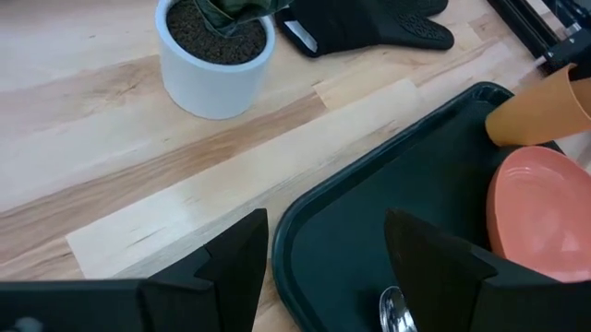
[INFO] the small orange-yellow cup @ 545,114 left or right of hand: right
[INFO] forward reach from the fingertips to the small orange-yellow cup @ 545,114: 26cm
